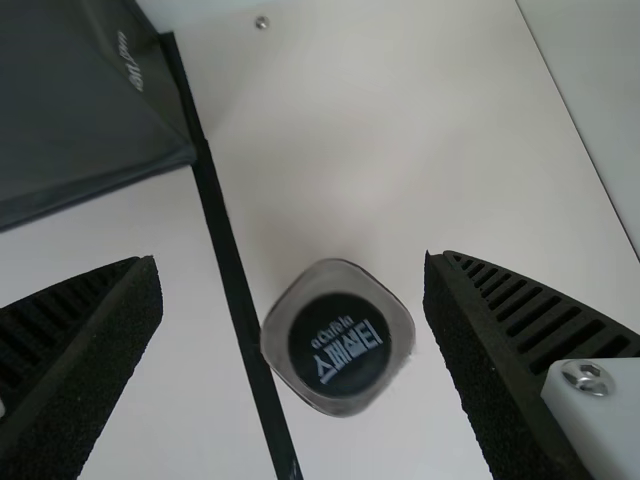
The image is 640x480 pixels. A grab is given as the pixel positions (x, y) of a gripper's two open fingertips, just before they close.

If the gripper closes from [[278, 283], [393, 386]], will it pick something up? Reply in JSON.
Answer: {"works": true}

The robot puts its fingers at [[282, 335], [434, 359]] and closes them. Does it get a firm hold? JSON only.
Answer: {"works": false, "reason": "finger_hits_object"}

